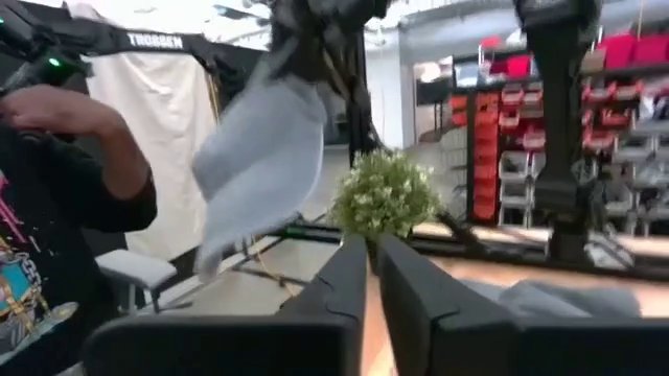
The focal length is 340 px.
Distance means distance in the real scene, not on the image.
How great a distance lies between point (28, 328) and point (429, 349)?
0.79 m

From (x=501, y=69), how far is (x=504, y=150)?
58.7 cm

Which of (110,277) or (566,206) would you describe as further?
(110,277)

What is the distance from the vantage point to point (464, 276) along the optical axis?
55.9 cm

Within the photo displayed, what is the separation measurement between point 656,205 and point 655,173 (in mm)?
165

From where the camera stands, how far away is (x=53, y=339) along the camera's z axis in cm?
61.8

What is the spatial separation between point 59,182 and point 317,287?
2.427ft

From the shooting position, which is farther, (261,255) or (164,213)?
(261,255)

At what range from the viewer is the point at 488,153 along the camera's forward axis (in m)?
2.33

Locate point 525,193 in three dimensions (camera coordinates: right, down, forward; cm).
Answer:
(117.2, 2.3, 207.8)

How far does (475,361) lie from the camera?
0.04 m

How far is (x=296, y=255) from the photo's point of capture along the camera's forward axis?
2736 millimetres

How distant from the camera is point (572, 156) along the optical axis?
0.50m

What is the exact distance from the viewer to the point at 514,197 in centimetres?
213.4

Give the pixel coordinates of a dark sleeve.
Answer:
[74, 157]

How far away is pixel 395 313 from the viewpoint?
82mm

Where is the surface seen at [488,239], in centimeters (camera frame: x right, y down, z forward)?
(29.8, 9.7, 65.6)

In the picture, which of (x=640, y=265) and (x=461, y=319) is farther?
(x=640, y=265)
